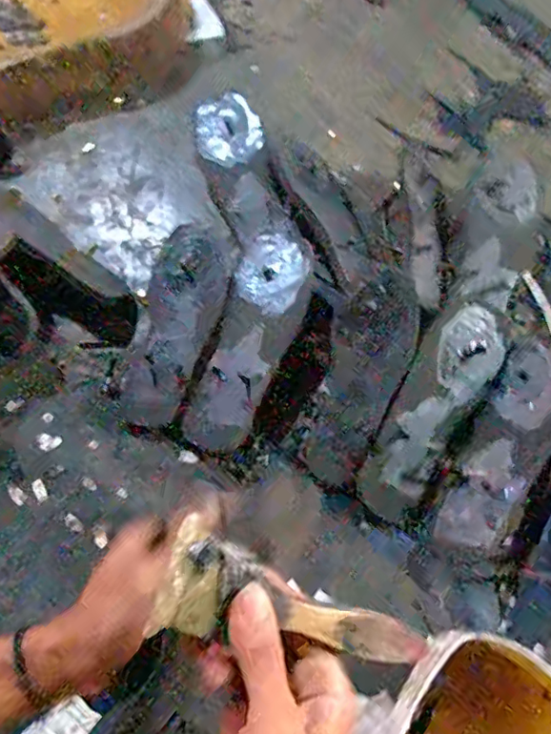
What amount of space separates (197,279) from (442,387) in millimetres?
294

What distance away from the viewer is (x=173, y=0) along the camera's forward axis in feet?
2.797

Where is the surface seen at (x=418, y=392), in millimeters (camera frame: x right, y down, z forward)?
(149, 26, 573)

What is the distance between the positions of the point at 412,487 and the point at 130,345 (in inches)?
13.74

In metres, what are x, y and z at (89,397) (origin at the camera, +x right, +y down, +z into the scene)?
(-0.211, 0.034, 0.619)

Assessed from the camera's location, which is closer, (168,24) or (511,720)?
(511,720)

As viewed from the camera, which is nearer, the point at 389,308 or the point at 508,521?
the point at 508,521

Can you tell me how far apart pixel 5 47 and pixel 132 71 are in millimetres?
189

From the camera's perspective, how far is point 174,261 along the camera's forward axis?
62.5 centimetres

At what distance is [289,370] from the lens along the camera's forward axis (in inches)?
23.58

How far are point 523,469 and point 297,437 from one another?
231 millimetres

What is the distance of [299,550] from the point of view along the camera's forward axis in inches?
21.84

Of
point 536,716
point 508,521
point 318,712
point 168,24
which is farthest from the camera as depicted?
point 168,24

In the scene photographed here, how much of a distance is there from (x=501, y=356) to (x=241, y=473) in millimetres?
313

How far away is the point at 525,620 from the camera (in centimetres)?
51.9

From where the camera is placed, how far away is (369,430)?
57.5cm

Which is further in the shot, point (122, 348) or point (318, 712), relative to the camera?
point (122, 348)

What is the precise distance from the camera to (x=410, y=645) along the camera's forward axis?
287 millimetres

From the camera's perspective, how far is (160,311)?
0.621 metres

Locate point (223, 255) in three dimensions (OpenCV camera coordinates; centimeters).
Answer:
(-6.0, -12.7, 62.9)

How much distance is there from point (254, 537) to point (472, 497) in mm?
226

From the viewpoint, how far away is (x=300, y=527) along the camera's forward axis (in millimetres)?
561

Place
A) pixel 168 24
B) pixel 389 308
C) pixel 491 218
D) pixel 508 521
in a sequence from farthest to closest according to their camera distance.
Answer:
pixel 168 24 → pixel 491 218 → pixel 389 308 → pixel 508 521
